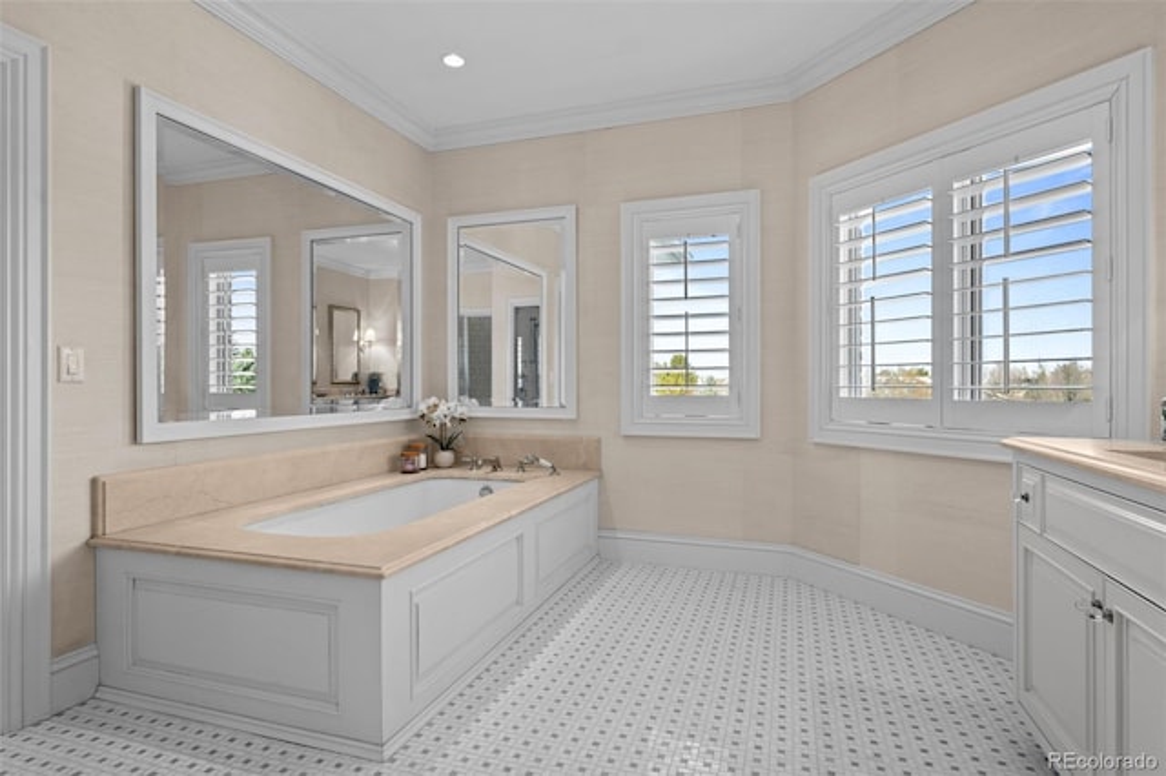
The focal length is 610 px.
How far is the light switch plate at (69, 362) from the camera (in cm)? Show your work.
Endpoints: (70, 346), (70, 383)
Actual span ~ 12.0 cm
Span in the image = 383 - 346 = 37 px
Depth = focal length * actual span / span in the image = 610 * 12.0 / 37 = 197.8 cm
